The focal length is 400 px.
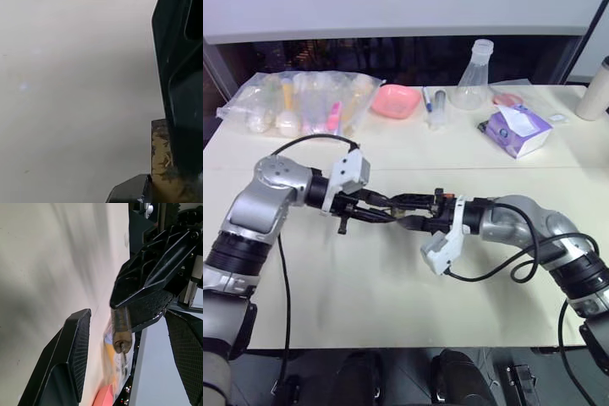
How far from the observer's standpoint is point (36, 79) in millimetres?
267

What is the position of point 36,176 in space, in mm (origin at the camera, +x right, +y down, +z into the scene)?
(-34, 40, 215)

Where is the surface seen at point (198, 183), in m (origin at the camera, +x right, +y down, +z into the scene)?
(0.021, 0.018, 0.085)

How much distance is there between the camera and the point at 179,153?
0.08 metres

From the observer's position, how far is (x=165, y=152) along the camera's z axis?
0.09 m

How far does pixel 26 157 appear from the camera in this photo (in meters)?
0.22

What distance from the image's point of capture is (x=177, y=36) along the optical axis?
0.08 meters

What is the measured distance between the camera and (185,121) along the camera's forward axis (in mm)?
81

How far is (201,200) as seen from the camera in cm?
8.4

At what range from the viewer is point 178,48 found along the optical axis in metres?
0.08

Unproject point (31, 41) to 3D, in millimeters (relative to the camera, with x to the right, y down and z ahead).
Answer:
(-47, -41, 295)

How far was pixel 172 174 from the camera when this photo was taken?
8.7 cm
